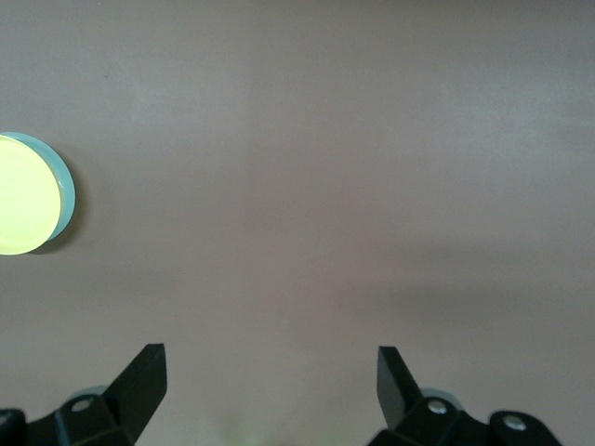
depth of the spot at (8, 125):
56.7 centimeters
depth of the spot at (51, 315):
61.9 centimeters
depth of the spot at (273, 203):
57.5 centimeters
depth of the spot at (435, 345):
61.5 centimeters
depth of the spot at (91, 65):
54.5 centimeters
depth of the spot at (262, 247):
58.9 centimeters
